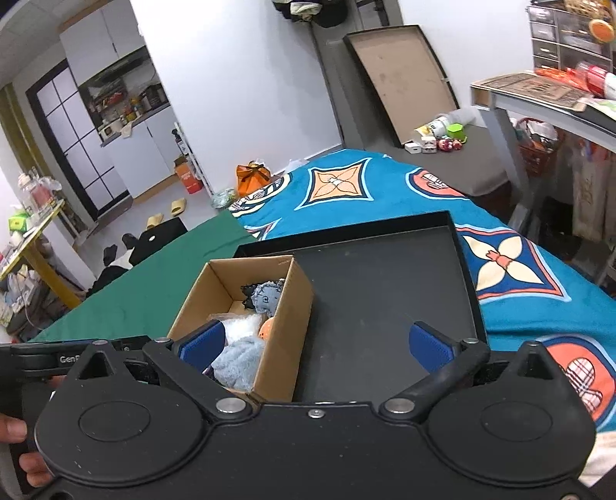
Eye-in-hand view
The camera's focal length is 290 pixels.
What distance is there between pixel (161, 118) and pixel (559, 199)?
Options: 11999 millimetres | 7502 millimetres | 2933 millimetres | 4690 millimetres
2933 millimetres
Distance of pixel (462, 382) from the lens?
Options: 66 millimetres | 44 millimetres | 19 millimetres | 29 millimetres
66 millimetres
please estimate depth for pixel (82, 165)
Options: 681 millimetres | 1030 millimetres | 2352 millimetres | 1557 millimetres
2352 millimetres
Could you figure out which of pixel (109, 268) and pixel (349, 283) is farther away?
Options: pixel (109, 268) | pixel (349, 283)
pixel (109, 268)
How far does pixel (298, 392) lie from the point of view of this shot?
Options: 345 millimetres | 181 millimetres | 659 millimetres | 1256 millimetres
345 millimetres
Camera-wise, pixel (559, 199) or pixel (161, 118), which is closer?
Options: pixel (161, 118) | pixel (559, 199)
pixel (559, 199)
